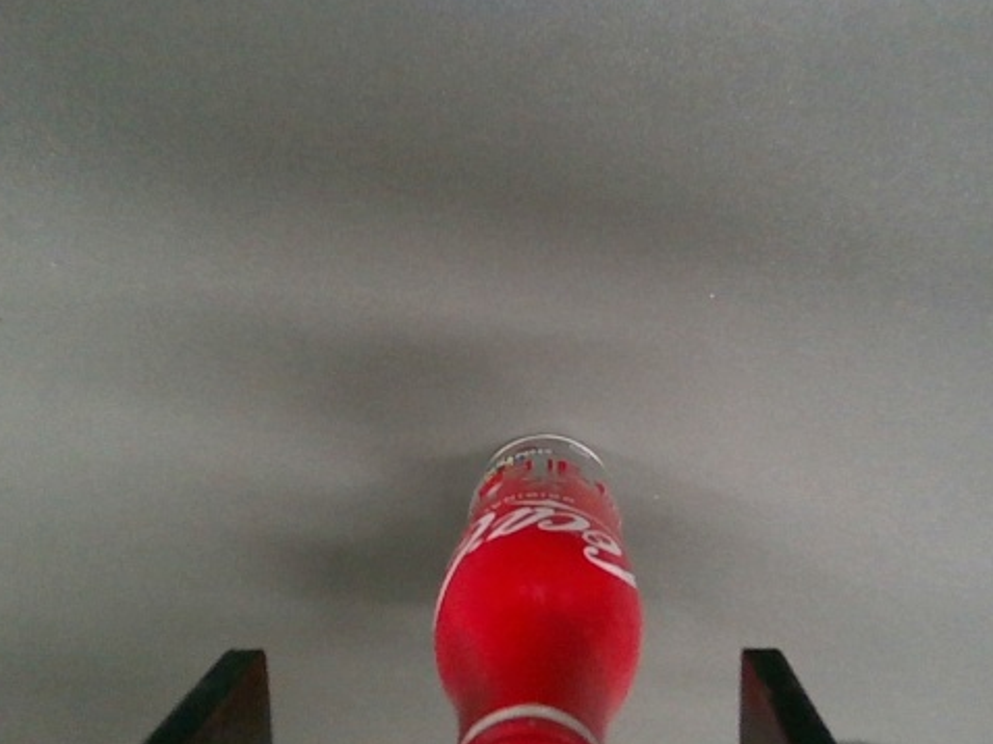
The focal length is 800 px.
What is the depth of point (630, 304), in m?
0.284
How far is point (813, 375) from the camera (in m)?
0.288
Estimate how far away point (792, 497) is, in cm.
29.6
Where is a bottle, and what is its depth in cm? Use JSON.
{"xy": [539, 612], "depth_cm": 16.3}
